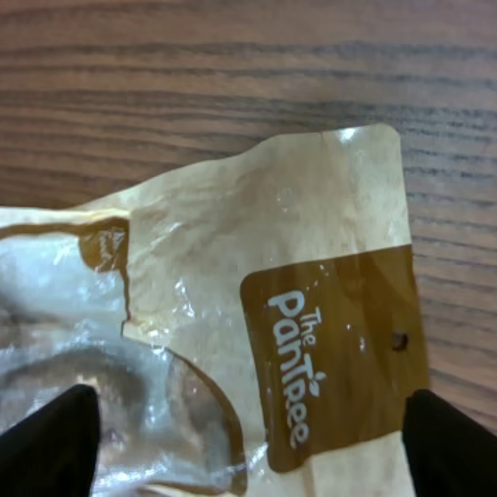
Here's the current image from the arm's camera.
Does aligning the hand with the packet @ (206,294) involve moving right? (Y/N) N
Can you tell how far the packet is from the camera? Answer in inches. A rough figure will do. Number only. 6
